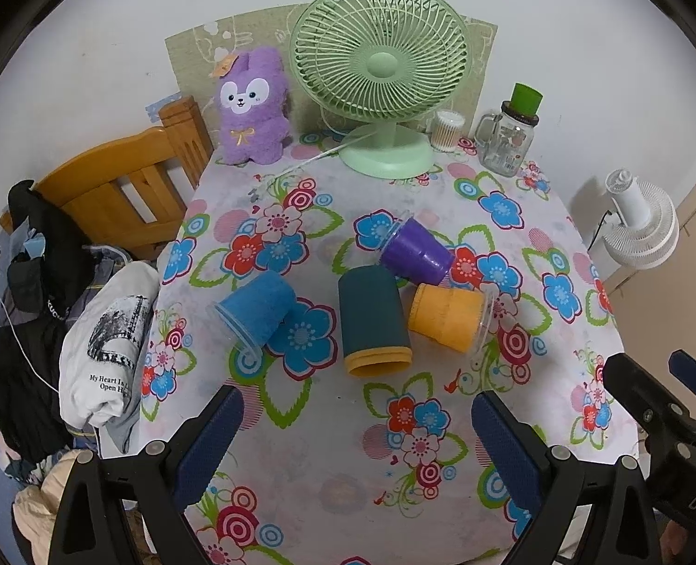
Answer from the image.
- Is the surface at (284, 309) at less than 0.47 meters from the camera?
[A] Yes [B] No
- A
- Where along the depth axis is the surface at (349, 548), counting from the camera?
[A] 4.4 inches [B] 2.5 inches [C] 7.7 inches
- C
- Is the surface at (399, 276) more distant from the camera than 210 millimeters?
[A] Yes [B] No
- A
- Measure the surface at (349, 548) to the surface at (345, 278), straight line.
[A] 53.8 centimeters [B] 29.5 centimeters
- B
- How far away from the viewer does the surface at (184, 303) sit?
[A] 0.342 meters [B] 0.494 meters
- A
